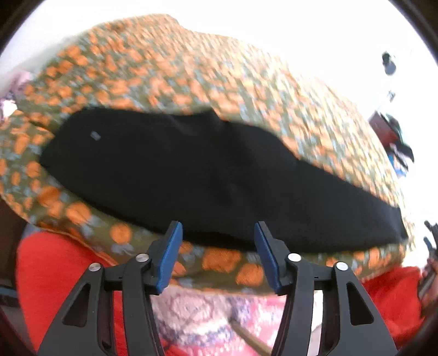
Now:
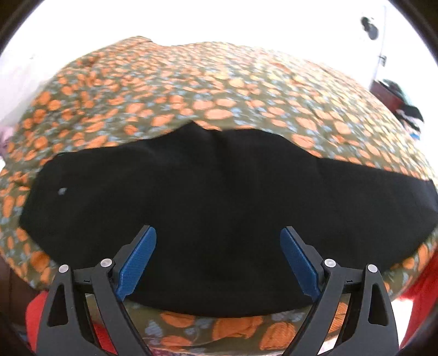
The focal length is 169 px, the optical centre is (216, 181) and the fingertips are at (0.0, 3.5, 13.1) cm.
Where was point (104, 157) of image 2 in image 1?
[134, 118]
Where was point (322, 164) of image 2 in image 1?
[299, 164]
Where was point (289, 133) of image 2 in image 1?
[281, 135]
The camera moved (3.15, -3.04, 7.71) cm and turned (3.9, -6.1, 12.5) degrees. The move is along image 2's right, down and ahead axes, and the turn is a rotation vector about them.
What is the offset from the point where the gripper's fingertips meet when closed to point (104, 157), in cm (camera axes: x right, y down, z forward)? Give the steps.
Same point in image 1: (134, 118)
Lens distortion: too large to triangulate
Depth by eye ≈ 21.7 cm
Right of the camera ≈ -17.2 cm
Down from the camera ≈ -3.7 cm
Offset = (right, down, depth) - fingertips = (-17.2, -3.7, 21.7) - (0.0, 3.5, 13.1) = (-17.2, -7.2, 8.6) cm
Between the fingers? no
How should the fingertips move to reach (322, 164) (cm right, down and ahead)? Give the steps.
Same point in image 1: (299, 164)
Lens distortion: too large to triangulate
Depth by eye ≈ 21.5 cm
Right of the camera ≈ 15.8 cm
Down from the camera ≈ -2.5 cm
Offset = (right, down, depth) - fingertips = (15.8, -2.5, 21.5) - (0.0, 3.5, 13.1) = (15.8, -6.0, 8.4) cm
Between the fingers? no
